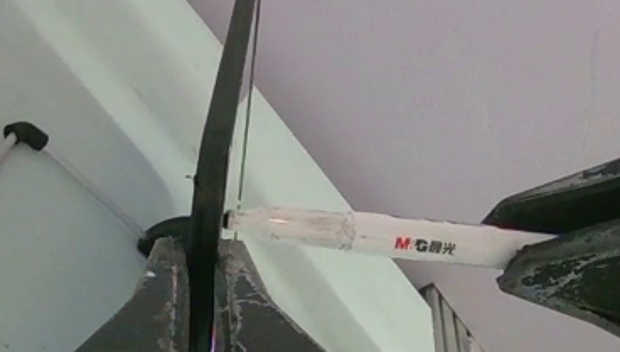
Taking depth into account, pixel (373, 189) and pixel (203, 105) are twenty-nine centimetres apart.
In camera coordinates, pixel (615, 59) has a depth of seventy-seven centimetres.
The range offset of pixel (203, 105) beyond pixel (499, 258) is forty-three centimetres.
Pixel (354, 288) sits sixty-seven centimetres from the camera.
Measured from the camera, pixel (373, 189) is eighty-four centimetres away.
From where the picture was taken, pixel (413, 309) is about seventy-nine centimetres away.
